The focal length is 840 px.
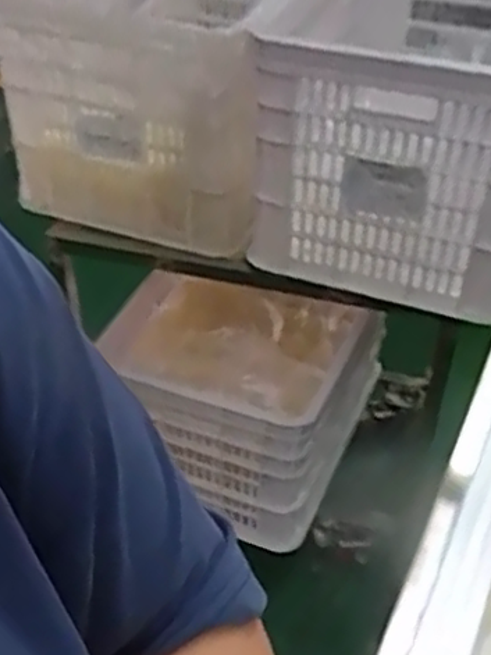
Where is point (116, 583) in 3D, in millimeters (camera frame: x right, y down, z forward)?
(-45, 88, 278)

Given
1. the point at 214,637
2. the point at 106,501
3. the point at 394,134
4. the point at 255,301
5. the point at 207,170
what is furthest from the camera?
the point at 255,301

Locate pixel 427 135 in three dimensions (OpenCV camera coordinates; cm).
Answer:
(20.5, -21.4, 100.7)

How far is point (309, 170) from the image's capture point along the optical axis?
3.530 feet

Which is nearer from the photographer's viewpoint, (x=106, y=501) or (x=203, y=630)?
(x=106, y=501)

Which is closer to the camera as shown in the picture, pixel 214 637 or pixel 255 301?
pixel 214 637

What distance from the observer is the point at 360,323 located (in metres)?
1.419

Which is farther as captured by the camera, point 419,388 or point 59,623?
point 419,388

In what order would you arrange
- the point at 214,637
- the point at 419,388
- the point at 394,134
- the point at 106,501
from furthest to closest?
the point at 419,388 → the point at 394,134 → the point at 214,637 → the point at 106,501

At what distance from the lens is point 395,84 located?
101.3cm

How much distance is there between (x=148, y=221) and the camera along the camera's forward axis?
1.235m

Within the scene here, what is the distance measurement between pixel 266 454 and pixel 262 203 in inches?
15.10

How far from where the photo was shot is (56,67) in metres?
1.141

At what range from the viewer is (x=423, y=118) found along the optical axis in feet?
3.254

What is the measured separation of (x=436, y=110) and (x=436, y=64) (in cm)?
5.9

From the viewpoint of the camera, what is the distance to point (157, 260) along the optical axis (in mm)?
1265

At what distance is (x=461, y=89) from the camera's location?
93.8 centimetres

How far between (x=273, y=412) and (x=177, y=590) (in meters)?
0.951

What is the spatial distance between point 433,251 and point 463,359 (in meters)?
0.154

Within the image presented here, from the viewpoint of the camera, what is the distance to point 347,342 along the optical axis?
4.735ft

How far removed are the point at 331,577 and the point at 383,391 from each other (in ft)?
1.661

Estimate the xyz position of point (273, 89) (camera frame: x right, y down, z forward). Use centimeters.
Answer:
(3.1, -28.2, 105.8)

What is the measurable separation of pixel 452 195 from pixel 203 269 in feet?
1.199
